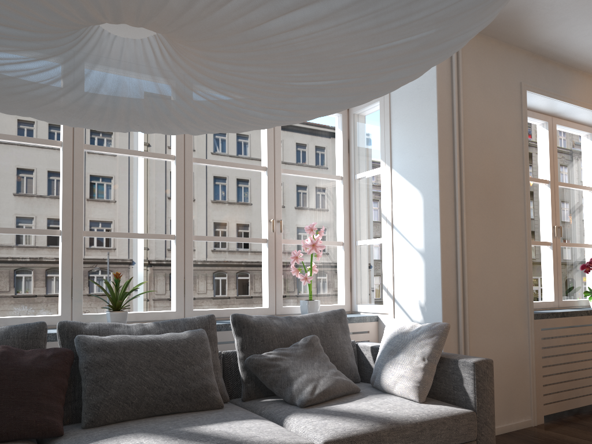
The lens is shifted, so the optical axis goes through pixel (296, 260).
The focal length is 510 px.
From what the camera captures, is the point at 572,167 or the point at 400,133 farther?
the point at 572,167

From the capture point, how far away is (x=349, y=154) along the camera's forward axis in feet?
13.7

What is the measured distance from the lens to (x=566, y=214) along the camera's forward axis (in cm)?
4727

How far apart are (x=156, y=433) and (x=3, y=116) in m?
59.3

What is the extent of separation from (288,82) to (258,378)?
199cm

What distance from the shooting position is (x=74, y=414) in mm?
2324

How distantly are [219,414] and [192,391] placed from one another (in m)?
0.18

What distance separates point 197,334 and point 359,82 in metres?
1.89

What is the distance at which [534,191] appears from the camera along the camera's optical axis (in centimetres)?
4697

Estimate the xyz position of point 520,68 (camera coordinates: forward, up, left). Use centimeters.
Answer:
(384, 144, -168)

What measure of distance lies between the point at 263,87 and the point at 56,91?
16.7 inches

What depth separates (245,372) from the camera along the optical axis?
283 cm

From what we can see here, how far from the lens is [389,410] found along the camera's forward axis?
98.2 inches

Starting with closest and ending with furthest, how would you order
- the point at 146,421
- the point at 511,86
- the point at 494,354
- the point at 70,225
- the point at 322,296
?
the point at 146,421 → the point at 70,225 → the point at 494,354 → the point at 511,86 → the point at 322,296

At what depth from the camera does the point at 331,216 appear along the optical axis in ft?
175

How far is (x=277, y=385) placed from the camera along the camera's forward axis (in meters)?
2.67

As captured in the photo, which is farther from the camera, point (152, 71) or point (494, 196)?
point (494, 196)

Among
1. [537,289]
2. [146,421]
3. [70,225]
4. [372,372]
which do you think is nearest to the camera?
[146,421]

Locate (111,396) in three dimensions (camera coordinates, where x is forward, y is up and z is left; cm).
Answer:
(228, -60, 82)

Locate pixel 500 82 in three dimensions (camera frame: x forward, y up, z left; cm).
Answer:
(371, 129, -148)

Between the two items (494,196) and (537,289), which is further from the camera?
(537,289)

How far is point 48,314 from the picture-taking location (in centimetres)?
5208

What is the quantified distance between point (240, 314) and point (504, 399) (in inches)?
78.2
